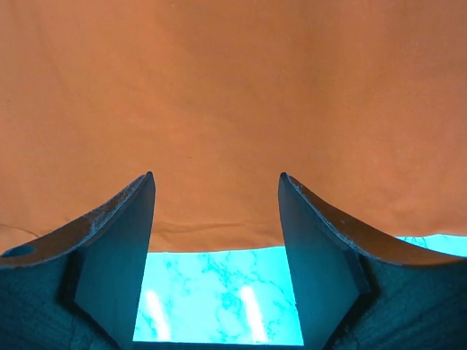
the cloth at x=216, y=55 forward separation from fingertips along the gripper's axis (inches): 5.4
